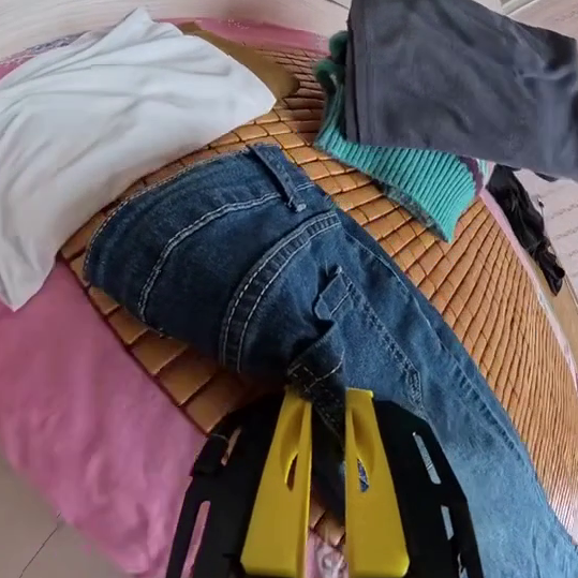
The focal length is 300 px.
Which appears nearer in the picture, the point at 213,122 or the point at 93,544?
the point at 93,544

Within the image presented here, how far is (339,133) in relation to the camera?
1.315ft

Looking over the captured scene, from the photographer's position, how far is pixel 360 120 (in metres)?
0.379

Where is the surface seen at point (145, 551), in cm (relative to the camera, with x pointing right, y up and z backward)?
(-11.1, -16.9, -14.4)

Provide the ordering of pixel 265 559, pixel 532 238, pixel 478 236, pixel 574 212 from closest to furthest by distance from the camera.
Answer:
pixel 265 559 < pixel 478 236 < pixel 532 238 < pixel 574 212

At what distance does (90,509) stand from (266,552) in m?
0.187

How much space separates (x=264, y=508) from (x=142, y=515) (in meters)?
0.160

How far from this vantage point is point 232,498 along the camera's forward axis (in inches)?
2.55

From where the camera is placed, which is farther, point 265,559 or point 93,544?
point 93,544

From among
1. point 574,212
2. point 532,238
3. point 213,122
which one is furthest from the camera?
point 574,212

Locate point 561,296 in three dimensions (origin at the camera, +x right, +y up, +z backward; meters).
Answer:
(1.307, 0.069, -1.114)

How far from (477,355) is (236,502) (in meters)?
0.475

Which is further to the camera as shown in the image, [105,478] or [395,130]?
[395,130]

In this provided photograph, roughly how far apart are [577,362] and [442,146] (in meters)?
1.249

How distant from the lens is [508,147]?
13.62 inches

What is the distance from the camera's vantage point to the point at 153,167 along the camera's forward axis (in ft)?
0.861

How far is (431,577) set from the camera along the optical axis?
38 millimetres

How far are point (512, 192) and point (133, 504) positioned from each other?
1260 millimetres

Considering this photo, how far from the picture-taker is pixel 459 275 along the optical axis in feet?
1.596

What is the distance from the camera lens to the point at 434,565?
0.134ft

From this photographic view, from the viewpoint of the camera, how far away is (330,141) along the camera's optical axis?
1.317ft

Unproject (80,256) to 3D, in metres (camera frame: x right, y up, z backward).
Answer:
(-0.159, 0.035, -0.210)

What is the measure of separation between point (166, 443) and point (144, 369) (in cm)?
5.4
